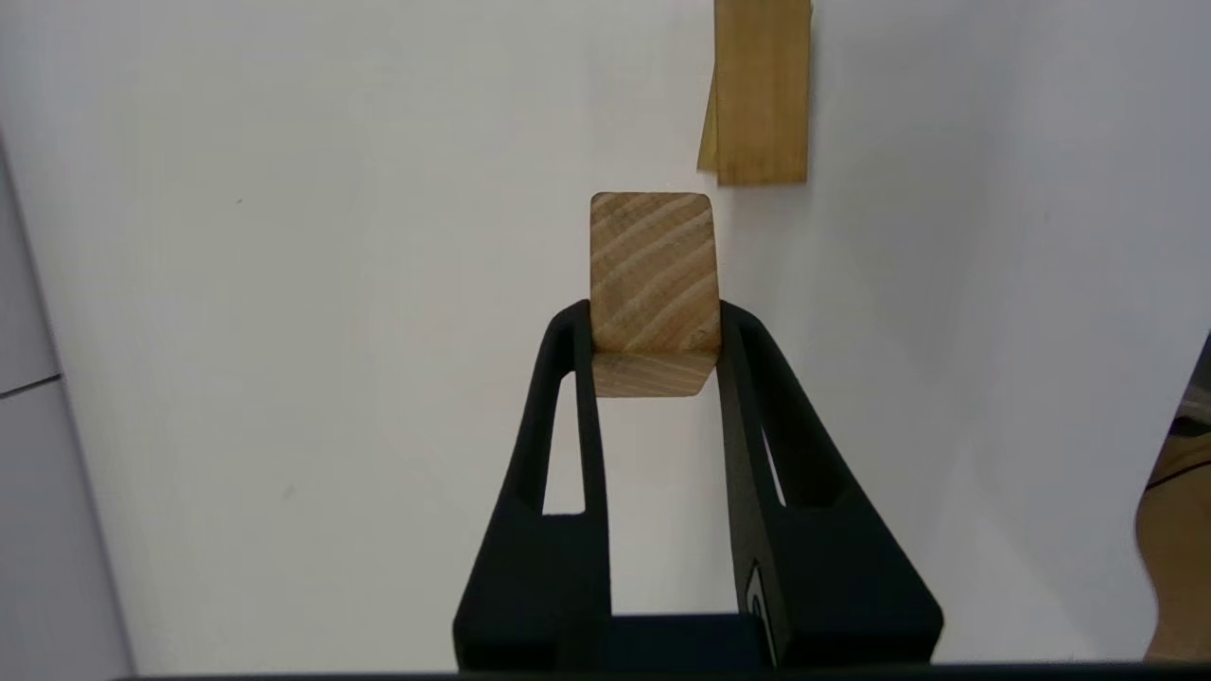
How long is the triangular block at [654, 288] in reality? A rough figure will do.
4cm.

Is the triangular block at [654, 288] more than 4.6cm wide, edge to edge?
No.

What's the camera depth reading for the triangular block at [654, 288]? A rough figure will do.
12cm.

